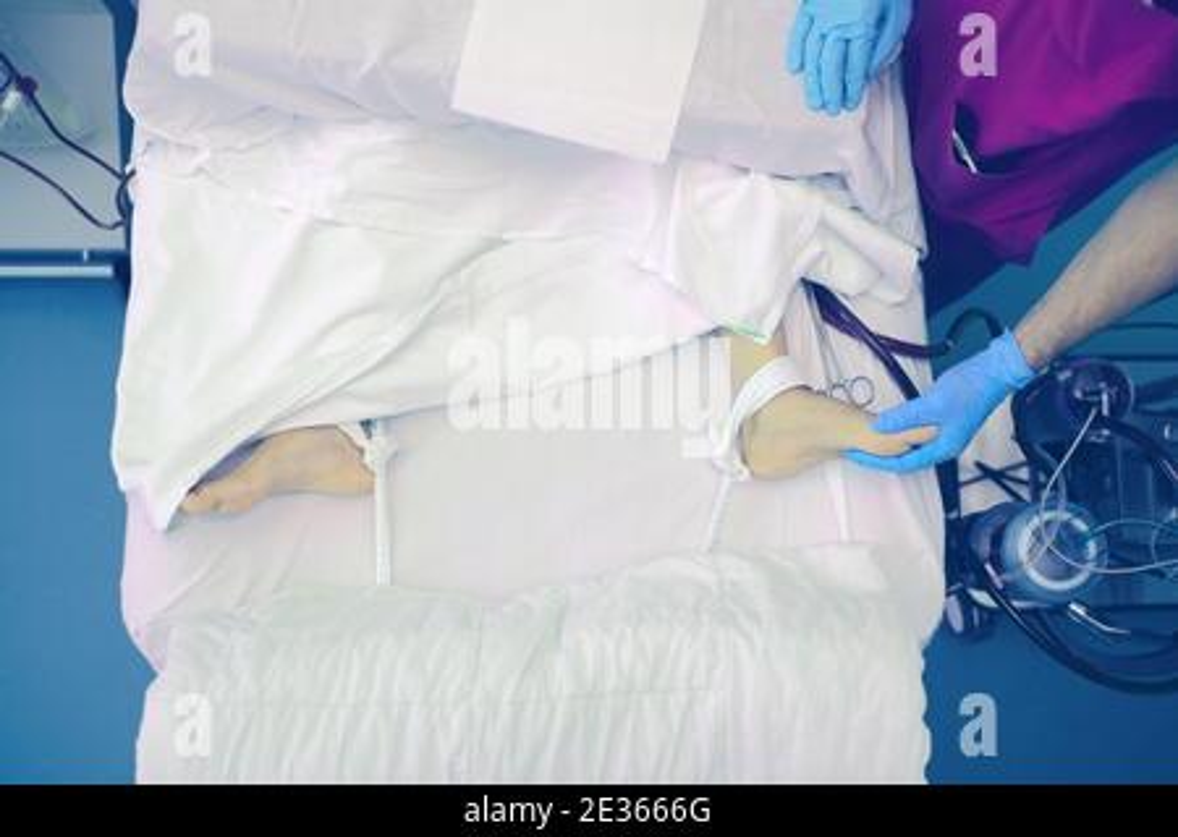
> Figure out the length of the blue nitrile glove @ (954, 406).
The longest measurement of the blue nitrile glove @ (954, 406) is around 0.7 feet.
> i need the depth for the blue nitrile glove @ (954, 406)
The blue nitrile glove @ (954, 406) appears at a camera distance of 5.9 feet.
